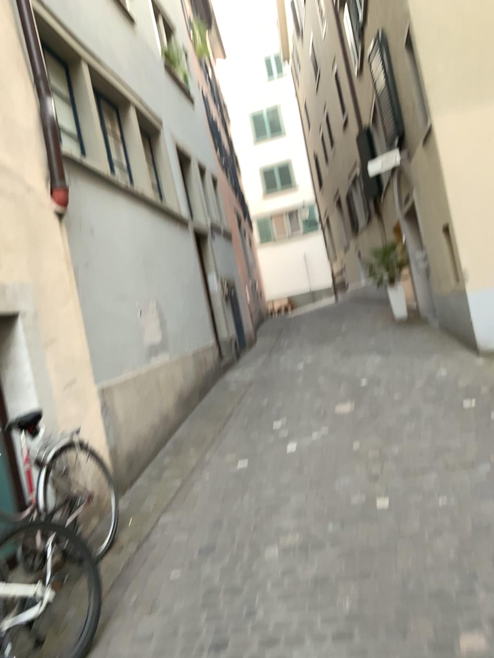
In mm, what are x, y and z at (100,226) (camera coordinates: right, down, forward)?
(-1257, -860, 4711)

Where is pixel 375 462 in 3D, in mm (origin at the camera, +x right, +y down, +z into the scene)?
(884, 940, 3832)

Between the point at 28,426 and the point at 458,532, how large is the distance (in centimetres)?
230

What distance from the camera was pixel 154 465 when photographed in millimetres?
4715

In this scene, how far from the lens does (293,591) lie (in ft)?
8.23

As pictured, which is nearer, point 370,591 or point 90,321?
point 370,591

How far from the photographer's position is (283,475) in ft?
13.0

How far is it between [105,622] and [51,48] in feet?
13.5

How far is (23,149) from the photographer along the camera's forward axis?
11.4 ft

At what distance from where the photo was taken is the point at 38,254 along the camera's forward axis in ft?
11.6

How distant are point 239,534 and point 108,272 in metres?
2.55

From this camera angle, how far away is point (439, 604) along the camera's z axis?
7.31 feet

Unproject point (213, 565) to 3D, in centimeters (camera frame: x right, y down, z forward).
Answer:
(-18, 124, 287)

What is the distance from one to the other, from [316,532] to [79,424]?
1678 mm

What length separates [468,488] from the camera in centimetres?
319

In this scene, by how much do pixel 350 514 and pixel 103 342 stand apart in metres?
2.31

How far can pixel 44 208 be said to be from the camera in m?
3.64

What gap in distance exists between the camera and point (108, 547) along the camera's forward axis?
10.5ft

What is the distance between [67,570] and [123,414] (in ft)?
5.54
